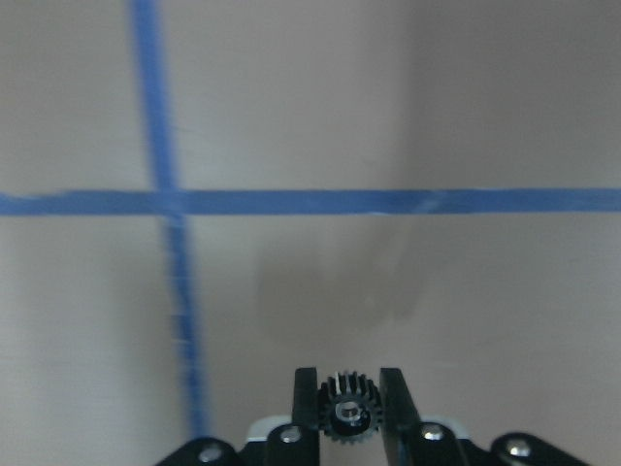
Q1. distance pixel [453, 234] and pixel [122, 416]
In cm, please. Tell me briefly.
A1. The 3D distance between pixel [453, 234] and pixel [122, 416] comes to 17.6 centimetres.

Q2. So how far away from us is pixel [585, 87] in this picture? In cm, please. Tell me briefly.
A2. The distance from the camera to pixel [585, 87] is 18.7 centimetres.

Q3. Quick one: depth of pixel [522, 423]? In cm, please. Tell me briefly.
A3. Pixel [522, 423] appears at a camera distance of 22.7 centimetres.

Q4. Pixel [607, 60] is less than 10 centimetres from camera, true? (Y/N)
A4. N

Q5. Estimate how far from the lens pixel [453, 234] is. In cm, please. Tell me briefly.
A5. Pixel [453, 234] appears at a camera distance of 19.9 centimetres.

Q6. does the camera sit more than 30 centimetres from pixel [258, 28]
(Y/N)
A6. N

